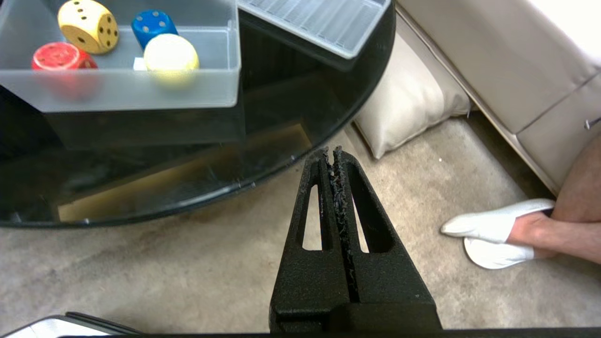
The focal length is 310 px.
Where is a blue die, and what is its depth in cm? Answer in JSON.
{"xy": [153, 22], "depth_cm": 37.1}
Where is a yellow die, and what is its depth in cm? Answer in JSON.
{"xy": [86, 20], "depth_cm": 36.8}
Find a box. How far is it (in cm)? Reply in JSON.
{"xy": [128, 90], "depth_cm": 33.8}
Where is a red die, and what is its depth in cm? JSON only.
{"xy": [57, 57], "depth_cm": 33.7}
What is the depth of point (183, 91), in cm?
34.9
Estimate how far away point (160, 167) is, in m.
0.352
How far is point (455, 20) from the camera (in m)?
0.822
